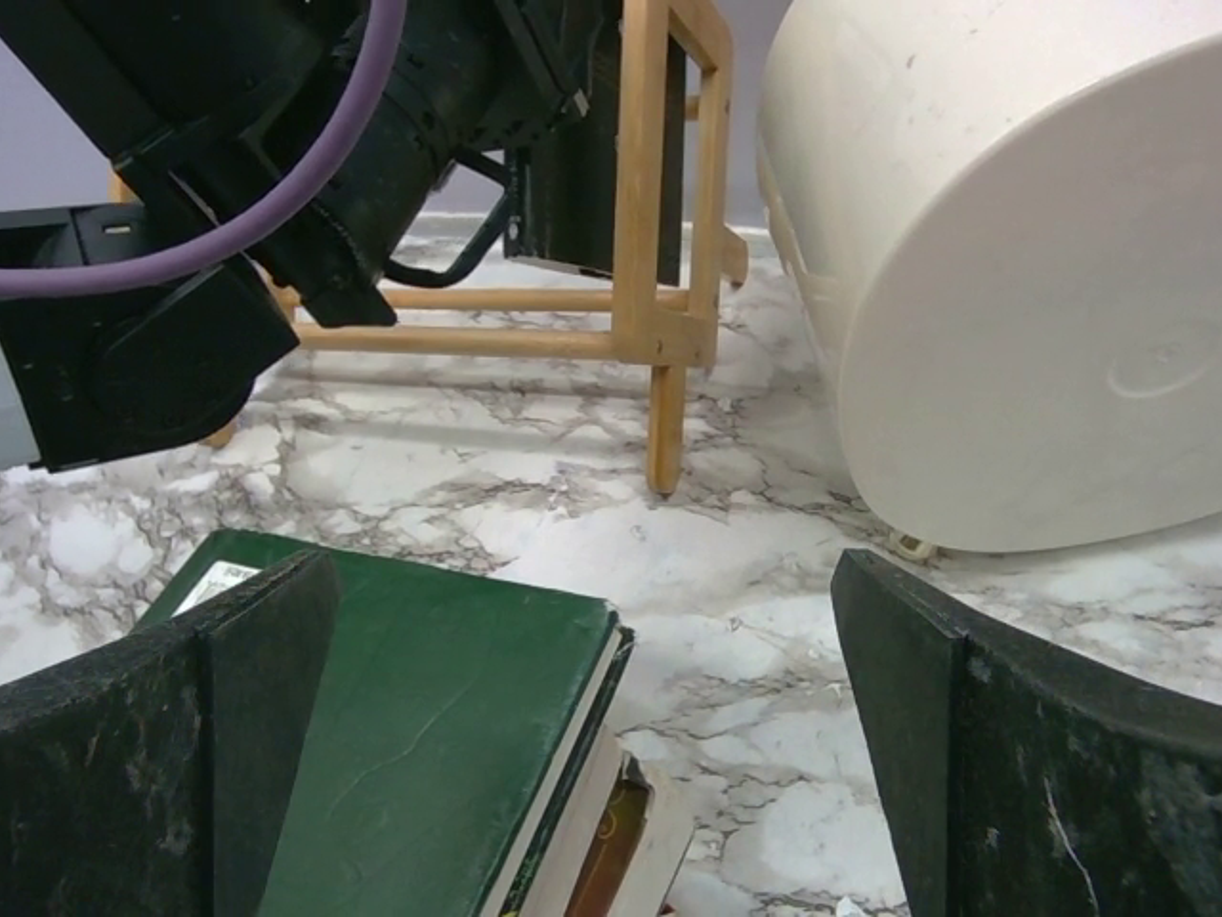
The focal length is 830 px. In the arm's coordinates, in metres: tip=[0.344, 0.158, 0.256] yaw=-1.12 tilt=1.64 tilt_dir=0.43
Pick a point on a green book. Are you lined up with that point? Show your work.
Green book: at (472, 673)
Where the gripper would land if lowered straight down: (698, 832)
Offset right in the picture ≈ -0.039 m
Offset up in the picture ≈ 0.010 m
Picture right, in the arm's axes = (cos(yaw), sin(yaw)) = (cos(-1.12), sin(-1.12)) = (0.436, -0.900)
Picture up, in the arm's axes = (-sin(yaw), cos(yaw)) = (0.900, 0.436)
Move = offset right × picture right + offset up × picture up = -0.039 × (0.436, -0.900) + 0.010 × (0.900, 0.436) = (-0.008, 0.039) m
Goal = tip + move = (0.344, 0.158) + (-0.008, 0.039) = (0.336, 0.197) m
Length of the move = √((-0.008)² + 0.039²) = 0.040 m
Lined up (within 0.02 m)? 0.040 ≥ 0.02, so no
